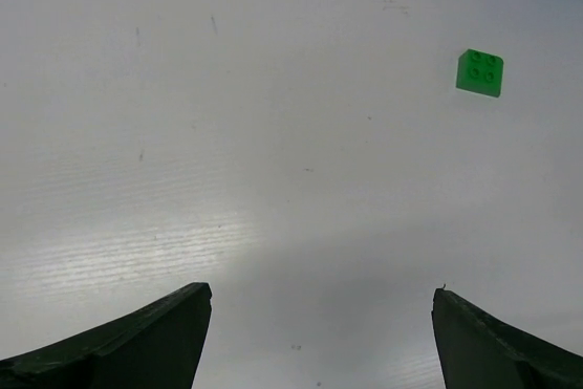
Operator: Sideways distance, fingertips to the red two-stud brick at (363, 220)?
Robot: Not visible.
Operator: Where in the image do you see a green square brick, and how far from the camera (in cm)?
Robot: (479, 73), 39.3 centimetres
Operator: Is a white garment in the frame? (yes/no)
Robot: No.
